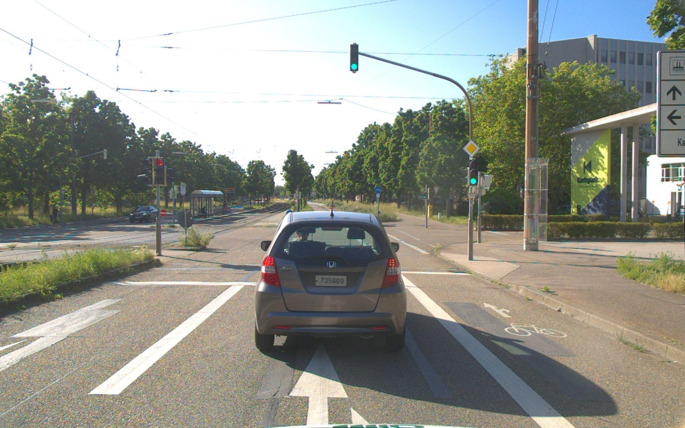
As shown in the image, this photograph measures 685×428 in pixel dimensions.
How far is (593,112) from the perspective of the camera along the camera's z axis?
51439 mm

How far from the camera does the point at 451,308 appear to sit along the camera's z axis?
942 cm

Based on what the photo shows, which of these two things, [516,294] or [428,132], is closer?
[516,294]

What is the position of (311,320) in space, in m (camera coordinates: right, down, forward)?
(-0.37, 1.07, 5.85)

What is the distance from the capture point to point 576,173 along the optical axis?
172ft

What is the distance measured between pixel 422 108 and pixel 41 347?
63644 millimetres

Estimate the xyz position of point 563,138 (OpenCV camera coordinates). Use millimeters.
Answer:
(21269, -6816, 57018)

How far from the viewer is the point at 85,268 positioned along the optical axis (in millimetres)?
11920

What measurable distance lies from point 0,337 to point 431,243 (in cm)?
2235

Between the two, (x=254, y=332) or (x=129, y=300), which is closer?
(x=254, y=332)

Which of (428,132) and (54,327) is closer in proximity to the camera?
(54,327)

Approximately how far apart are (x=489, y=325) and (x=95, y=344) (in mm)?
5074

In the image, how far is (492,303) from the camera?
1007 cm

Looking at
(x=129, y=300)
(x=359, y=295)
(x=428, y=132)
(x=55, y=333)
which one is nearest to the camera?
(x=359, y=295)

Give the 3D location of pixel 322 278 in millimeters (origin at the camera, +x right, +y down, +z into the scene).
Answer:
(-268, 666, 5972)

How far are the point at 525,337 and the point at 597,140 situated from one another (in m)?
47.3

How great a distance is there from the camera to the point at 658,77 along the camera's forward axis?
10.2m

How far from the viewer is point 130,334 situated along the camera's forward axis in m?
7.12

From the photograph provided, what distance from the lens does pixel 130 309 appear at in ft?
29.3

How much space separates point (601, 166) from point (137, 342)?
49.1 m

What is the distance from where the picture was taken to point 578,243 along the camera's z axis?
27.2 metres

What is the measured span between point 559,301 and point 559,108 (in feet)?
156

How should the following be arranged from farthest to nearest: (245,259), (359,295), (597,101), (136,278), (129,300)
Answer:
(597,101), (245,259), (136,278), (129,300), (359,295)
